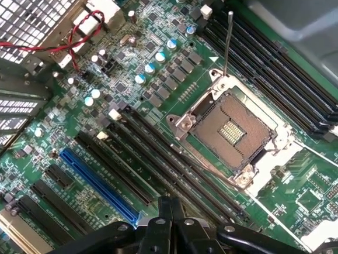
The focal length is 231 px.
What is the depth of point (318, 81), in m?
0.20
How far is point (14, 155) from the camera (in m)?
0.22
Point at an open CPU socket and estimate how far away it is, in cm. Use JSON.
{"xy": [233, 127], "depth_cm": 20.6}
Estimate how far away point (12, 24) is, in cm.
14.3
